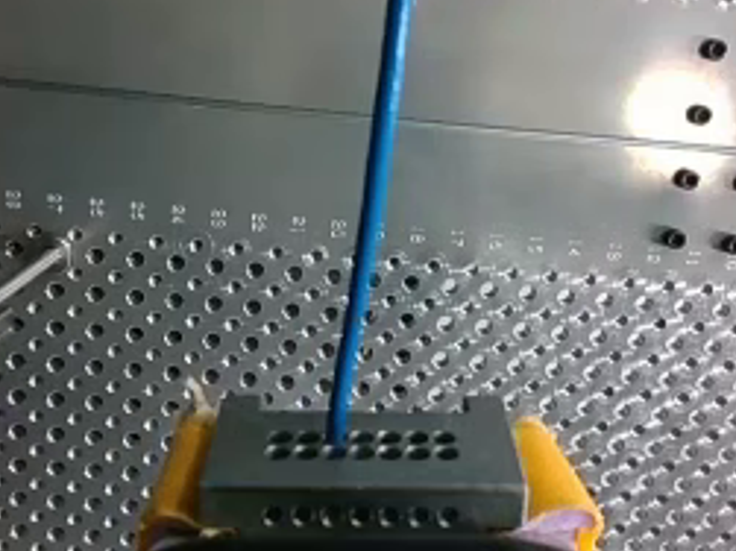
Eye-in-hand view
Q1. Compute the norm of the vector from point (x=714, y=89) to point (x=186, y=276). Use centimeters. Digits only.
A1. 27.2

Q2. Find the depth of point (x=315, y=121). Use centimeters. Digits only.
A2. 42.8

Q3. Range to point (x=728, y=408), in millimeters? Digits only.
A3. 473

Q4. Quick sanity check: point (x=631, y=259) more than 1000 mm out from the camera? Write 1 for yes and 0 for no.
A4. 0

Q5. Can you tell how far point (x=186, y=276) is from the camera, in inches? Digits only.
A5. 17.6

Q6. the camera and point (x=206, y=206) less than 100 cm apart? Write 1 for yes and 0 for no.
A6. 1

